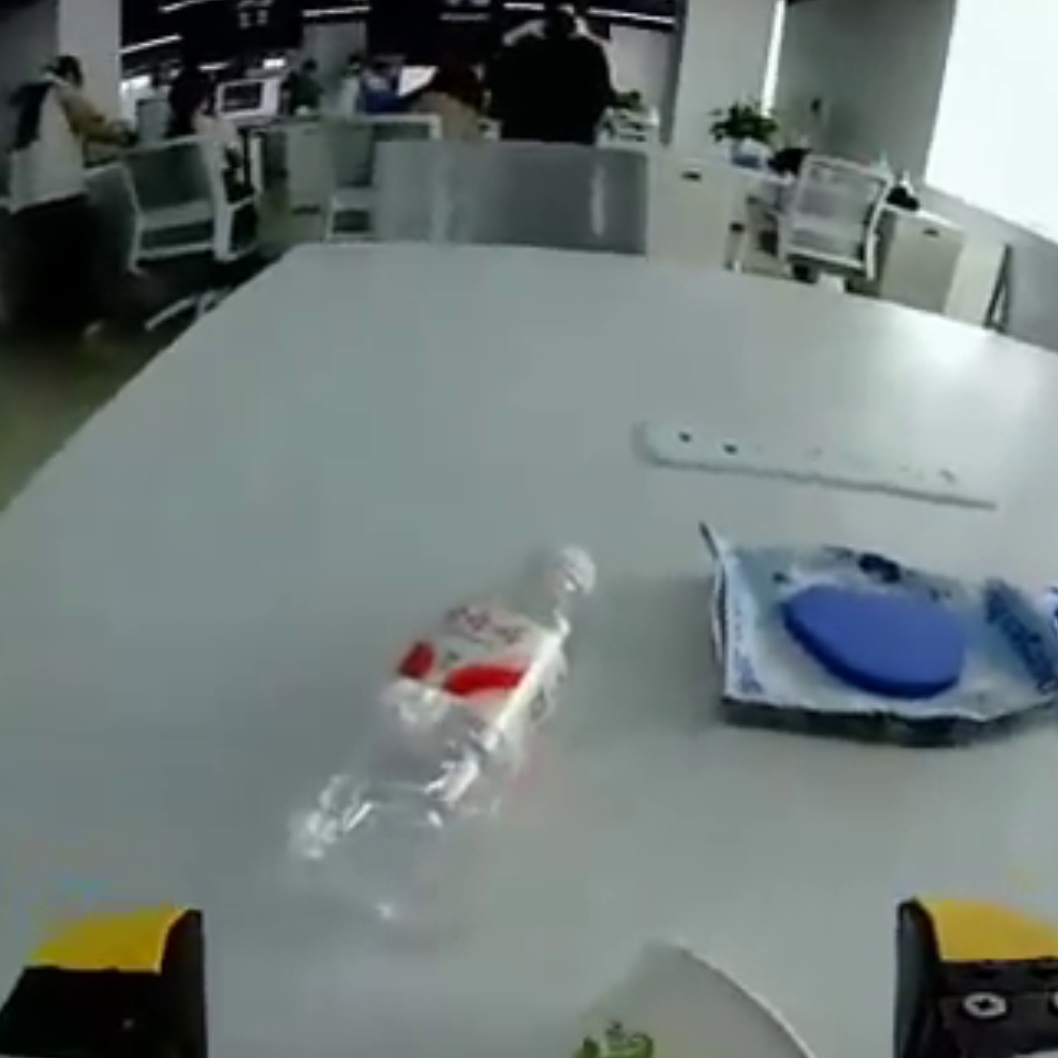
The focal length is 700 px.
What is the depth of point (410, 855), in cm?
23.8
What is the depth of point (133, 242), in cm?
218.9
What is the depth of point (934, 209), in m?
3.25
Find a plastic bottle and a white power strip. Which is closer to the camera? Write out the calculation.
Plastic bottle: pixel (469, 697), depth ≈ 22.8 cm
White power strip: pixel (667, 443), depth ≈ 48.0 cm
Depths: 22.8 < 48.0
Closer to the camera: plastic bottle
